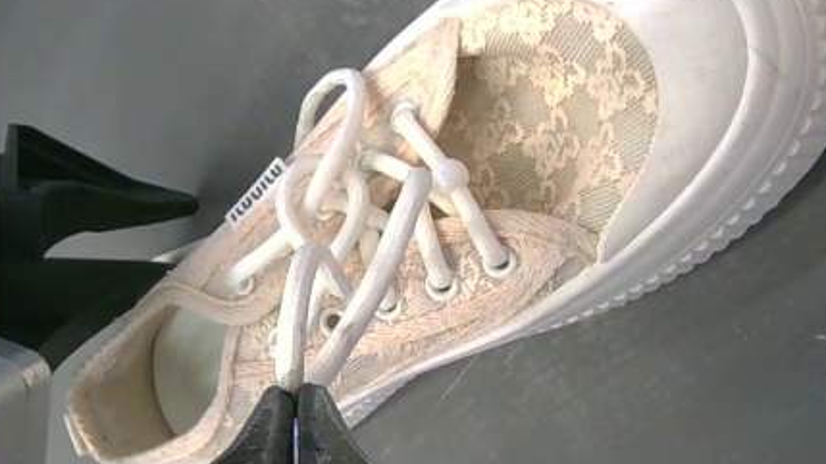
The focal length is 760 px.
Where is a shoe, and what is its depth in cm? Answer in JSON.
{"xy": [605, 106], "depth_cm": 17.6}
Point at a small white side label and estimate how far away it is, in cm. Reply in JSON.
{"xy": [235, 216], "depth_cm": 22.8}
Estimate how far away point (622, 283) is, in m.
0.19
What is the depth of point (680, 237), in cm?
17.7
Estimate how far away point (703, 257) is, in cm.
19.6
